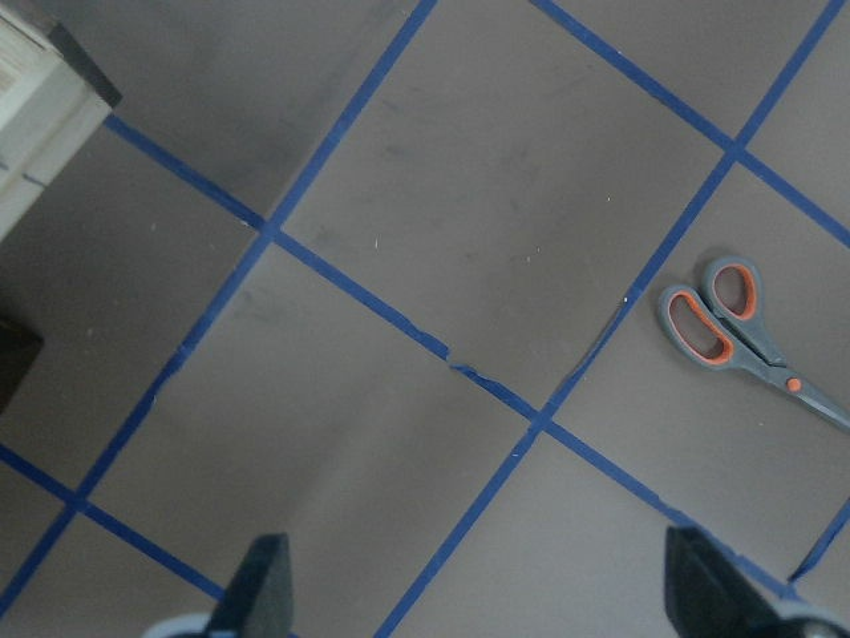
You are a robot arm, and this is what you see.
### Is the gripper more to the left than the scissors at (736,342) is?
Yes

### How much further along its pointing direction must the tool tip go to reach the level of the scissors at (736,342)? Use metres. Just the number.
0.290

